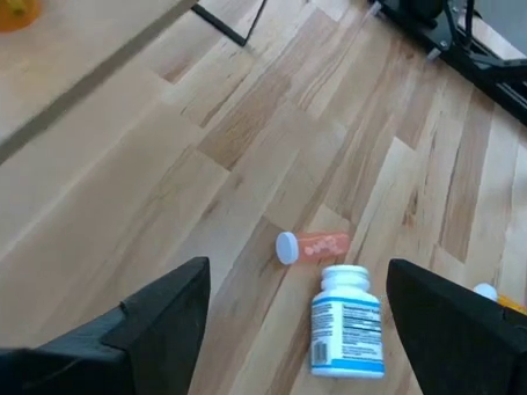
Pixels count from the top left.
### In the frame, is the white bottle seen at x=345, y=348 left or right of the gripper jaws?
right

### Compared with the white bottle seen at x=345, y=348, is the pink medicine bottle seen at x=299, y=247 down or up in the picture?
up

